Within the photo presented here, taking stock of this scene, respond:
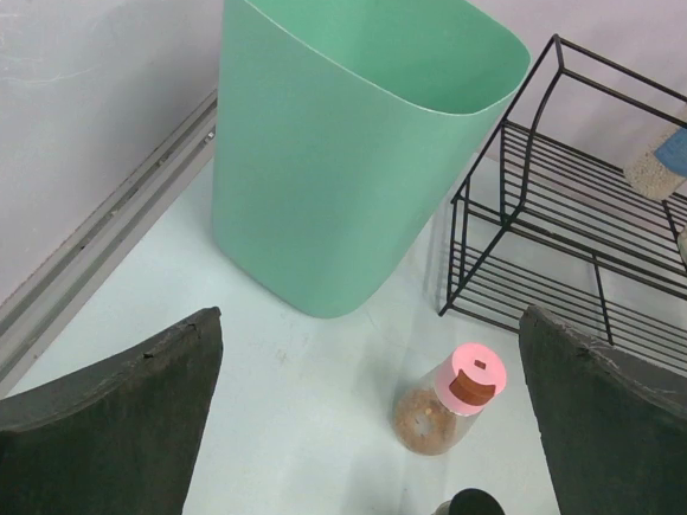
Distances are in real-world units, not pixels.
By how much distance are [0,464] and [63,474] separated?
0.046ft

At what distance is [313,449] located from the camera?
1.369 feet

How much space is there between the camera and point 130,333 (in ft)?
1.44

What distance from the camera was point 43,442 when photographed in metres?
0.07

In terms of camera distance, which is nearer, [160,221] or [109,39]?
[109,39]

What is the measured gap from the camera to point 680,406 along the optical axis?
7.4 centimetres

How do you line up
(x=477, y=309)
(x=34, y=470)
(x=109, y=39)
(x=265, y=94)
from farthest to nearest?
1. (x=477, y=309)
2. (x=109, y=39)
3. (x=265, y=94)
4. (x=34, y=470)

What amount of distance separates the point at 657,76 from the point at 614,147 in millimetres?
113

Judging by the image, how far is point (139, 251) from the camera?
0.49m

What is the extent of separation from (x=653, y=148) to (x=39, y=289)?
2.019ft

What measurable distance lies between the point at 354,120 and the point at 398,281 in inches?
10.64

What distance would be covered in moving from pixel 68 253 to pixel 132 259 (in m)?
0.08

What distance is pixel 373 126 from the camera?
320 millimetres

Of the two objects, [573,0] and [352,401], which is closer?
[352,401]

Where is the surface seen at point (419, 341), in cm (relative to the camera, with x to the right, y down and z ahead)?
(7.9, 8.6, 51.7)

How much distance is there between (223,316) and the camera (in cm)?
47.3

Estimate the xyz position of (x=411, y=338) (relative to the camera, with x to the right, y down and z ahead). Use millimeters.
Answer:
(70, 82, 516)

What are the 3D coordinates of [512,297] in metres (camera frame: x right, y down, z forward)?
(0.201, 0.048, 0.593)

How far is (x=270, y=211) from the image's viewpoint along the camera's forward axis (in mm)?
424

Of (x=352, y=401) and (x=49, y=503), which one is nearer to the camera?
(x=49, y=503)

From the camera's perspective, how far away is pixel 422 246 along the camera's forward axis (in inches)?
23.91

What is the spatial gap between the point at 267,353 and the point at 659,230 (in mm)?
682

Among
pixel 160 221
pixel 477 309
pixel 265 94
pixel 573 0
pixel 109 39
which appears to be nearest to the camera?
pixel 265 94
